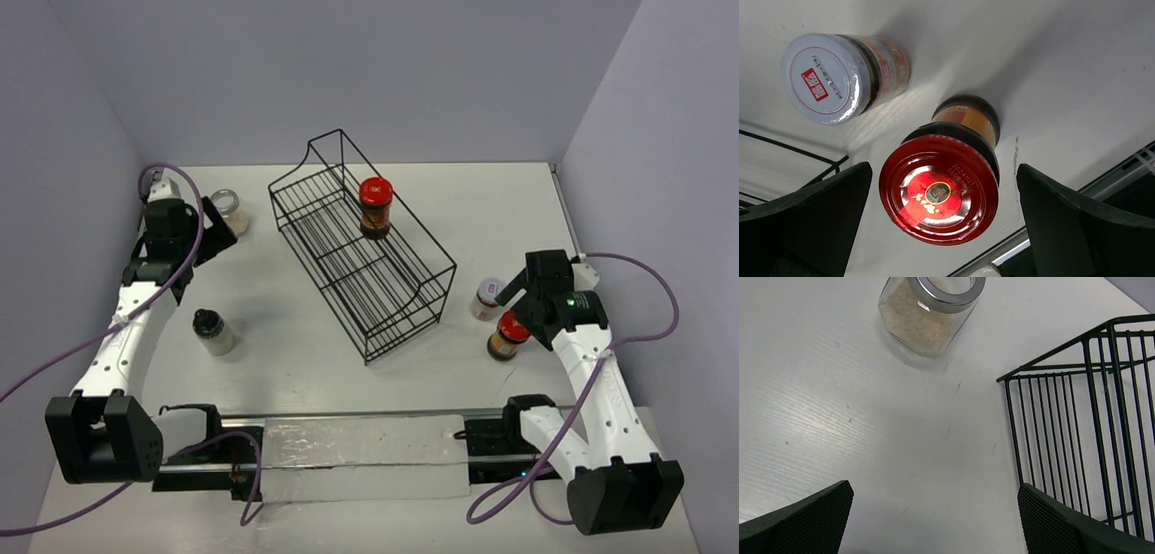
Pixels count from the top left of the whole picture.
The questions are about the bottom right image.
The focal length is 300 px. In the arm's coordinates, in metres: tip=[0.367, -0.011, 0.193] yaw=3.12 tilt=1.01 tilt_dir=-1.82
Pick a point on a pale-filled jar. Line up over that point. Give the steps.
Pale-filled jar: pixel (931, 308)
Where the gripper would land: (884, 481)
Offset right in the picture ~ 0.022 m
Offset up in the picture ~ 0.148 m
Picture right, in the arm's axes = (cos(yaw), sin(yaw)) = (cos(3.12), sin(3.12)) = (-1.000, 0.022)
Picture up, in the arm's axes = (-sin(yaw), cos(yaw)) = (-0.022, -1.000)
Move = offset right * picture right + offset up * picture up = 0.022 * (-1.000, 0.022) + 0.148 * (-0.022, -1.000) = (-0.025, -0.148) m
Goal = tip + move = (0.367, -0.011) + (-0.025, -0.148) = (0.342, -0.159) m
Distance to move = sqrt((-0.025)**2 + (-0.148)**2) = 0.150 m
Lined up already (within 0.02 m)? 0.150 >= 0.02, so no
